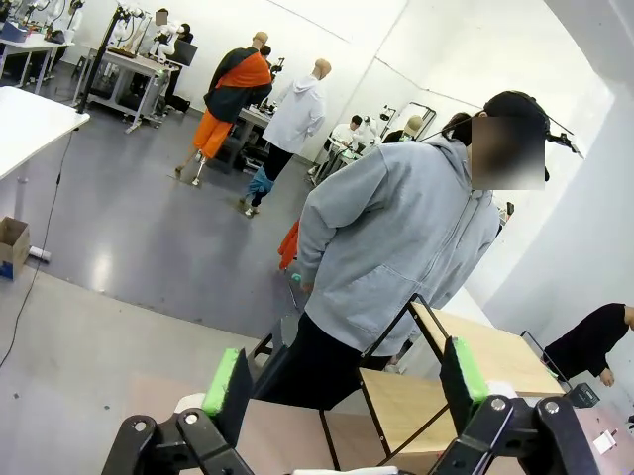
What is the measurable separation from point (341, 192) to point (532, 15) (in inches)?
193.86

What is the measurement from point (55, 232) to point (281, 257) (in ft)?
5.998

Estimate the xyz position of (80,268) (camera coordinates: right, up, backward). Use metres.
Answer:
(-1.411, -0.074, -1.743)

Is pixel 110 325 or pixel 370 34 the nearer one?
pixel 110 325

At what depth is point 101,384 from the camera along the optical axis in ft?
4.258

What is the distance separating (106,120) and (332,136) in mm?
3231

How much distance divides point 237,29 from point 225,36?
203mm

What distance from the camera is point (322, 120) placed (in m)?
2.990

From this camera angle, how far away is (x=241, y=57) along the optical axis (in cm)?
286.2

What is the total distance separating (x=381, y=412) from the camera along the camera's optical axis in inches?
23.87

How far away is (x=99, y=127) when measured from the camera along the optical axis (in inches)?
131.00

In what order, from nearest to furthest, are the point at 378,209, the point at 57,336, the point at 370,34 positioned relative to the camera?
the point at 378,209
the point at 57,336
the point at 370,34

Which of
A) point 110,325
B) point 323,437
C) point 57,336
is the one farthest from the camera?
point 110,325

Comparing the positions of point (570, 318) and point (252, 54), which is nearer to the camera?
point (570, 318)

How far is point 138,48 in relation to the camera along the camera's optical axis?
3.668m

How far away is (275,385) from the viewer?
1.029 metres

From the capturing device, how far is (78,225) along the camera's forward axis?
6.609 ft

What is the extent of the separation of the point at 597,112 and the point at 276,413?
2.286 meters

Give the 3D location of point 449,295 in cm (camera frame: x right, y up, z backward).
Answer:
(37.9, -12.0, -103.8)

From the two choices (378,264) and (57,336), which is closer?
(378,264)

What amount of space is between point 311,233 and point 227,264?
6.012 ft

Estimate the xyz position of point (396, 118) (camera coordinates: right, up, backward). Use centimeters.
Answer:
(123.0, 234.2, -570.4)

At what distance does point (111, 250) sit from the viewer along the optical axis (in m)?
2.017
